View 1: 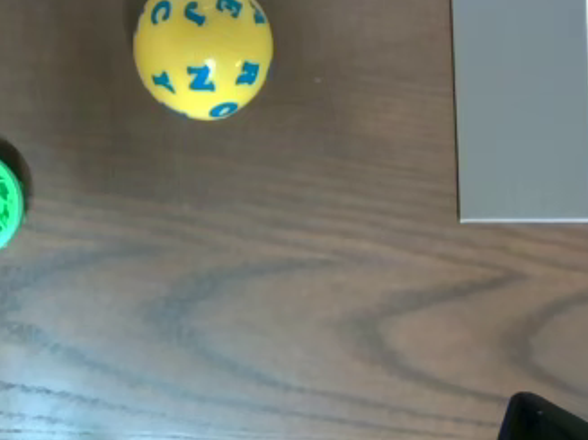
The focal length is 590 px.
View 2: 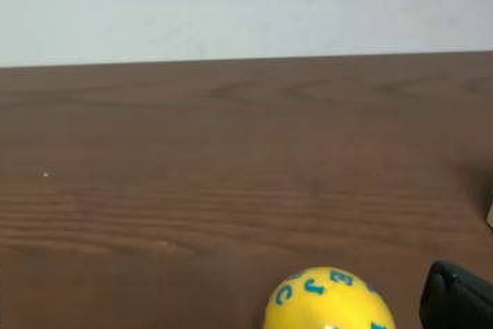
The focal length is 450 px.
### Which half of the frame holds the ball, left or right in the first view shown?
left

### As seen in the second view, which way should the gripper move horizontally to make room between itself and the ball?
left

